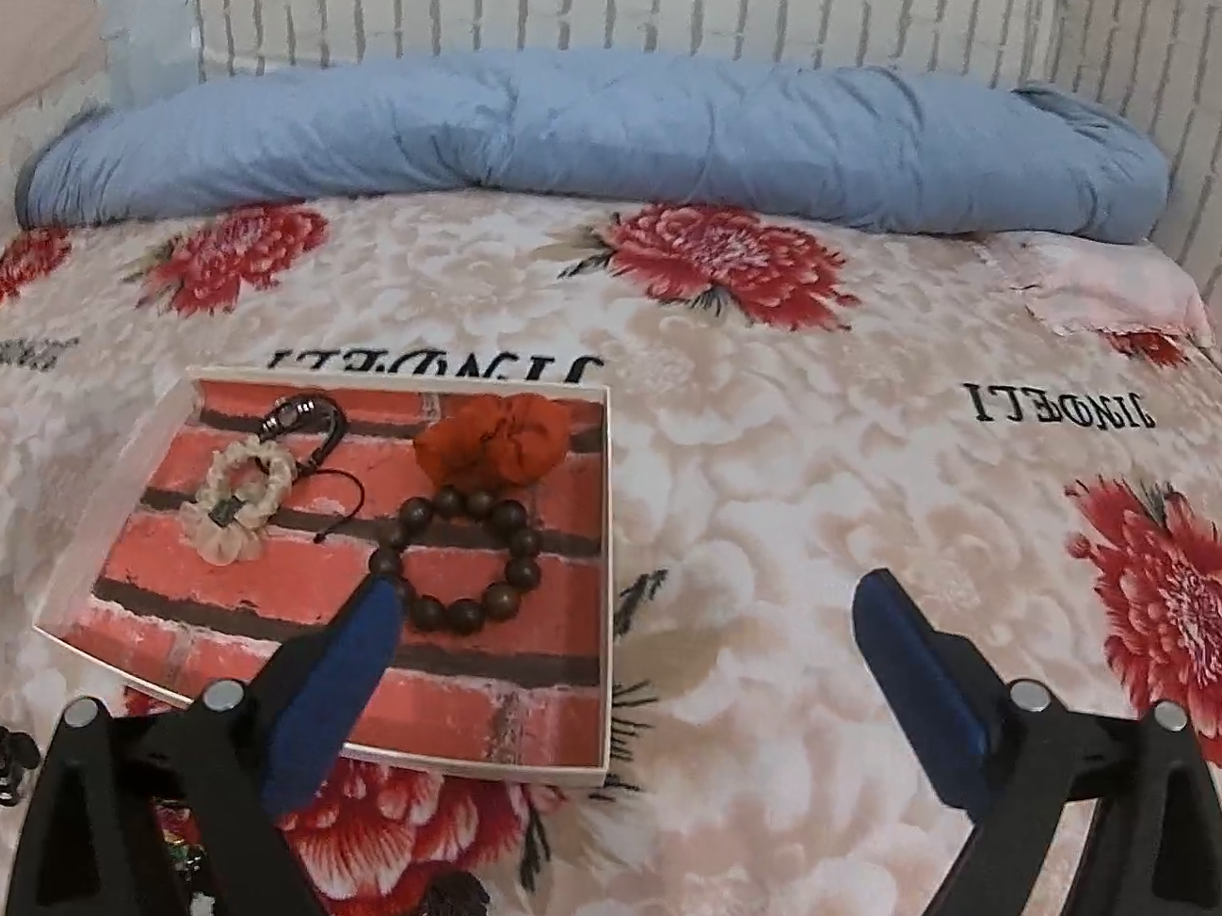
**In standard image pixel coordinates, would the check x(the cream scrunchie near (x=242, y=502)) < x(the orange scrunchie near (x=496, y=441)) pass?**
Yes.

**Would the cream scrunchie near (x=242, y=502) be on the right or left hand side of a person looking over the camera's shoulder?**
Left.

